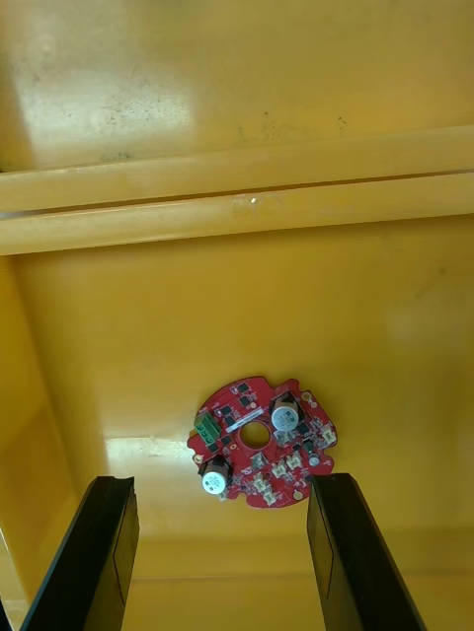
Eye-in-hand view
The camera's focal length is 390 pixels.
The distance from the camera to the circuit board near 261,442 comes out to 252 millimeters.
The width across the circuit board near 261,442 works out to 84 millimeters.
